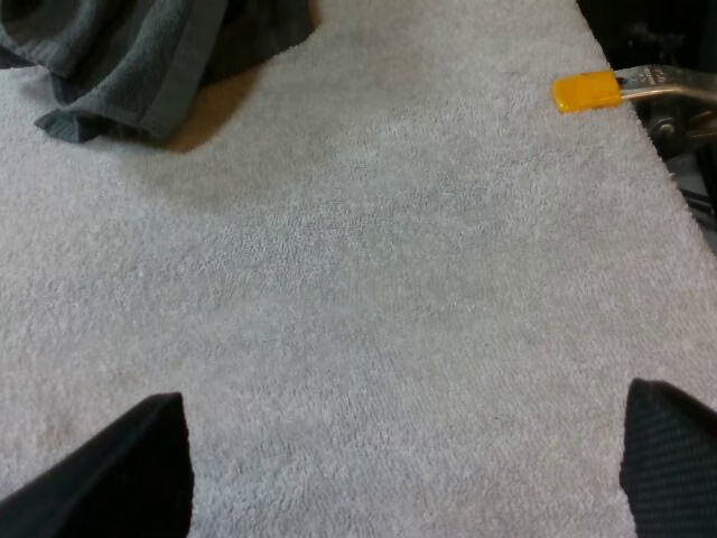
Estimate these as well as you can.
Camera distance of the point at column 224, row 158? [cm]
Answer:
I'd estimate 38.7cm.
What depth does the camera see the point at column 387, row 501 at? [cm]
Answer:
Looks like 24.6cm.
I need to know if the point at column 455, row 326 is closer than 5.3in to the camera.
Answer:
No.
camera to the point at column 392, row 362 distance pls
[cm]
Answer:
Maybe 28.1cm.
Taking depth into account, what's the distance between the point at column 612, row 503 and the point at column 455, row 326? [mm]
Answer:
Straight line: 90mm.
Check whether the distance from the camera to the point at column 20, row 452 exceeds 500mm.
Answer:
No.
